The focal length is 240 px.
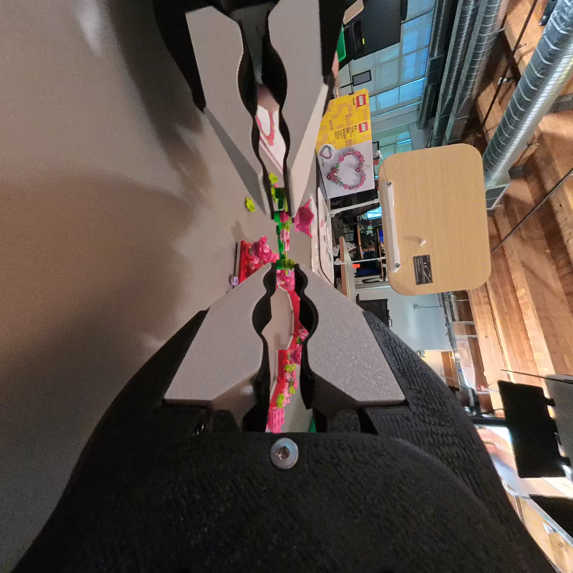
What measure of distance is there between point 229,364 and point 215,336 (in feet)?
0.047

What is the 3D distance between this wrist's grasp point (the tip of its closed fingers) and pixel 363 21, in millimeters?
6915

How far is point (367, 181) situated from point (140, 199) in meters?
0.684

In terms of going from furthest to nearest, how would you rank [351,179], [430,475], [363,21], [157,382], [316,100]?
[363,21], [351,179], [316,100], [157,382], [430,475]

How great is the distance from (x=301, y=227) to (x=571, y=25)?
3656mm

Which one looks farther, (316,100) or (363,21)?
(363,21)

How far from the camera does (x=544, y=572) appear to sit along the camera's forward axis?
0.039 m

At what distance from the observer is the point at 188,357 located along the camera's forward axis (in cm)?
7.6

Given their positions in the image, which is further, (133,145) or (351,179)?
(351,179)

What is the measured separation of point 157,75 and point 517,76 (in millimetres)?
6021

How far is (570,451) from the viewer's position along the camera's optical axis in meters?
0.436

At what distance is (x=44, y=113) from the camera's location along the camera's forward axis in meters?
0.096

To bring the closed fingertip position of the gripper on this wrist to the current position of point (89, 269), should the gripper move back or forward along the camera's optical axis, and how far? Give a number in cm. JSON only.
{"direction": "back", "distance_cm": 4.7}

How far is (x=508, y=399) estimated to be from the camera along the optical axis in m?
0.492

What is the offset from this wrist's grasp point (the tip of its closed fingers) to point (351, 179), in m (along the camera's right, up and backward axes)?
(0.187, 0.294, -0.536)

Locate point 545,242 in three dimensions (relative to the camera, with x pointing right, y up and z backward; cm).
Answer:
(407.3, 69.8, -378.7)

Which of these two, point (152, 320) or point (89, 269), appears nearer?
point (89, 269)

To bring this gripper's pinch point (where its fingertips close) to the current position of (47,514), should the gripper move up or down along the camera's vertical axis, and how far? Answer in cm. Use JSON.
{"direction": "down", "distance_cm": 9.5}

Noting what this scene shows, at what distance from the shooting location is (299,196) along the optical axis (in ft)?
0.441

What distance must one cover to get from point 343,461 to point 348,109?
689 mm

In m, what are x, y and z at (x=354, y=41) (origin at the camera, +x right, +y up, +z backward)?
(0.551, 1.983, -1.949)

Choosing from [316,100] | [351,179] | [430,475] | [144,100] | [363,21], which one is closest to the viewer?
[430,475]

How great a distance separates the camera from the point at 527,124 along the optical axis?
2.764 meters

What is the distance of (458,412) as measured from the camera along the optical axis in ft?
0.201

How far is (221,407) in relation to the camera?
0.064 meters

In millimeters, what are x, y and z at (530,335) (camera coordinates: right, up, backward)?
(4451, -896, -4386)

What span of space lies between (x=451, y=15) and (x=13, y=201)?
7.988 m
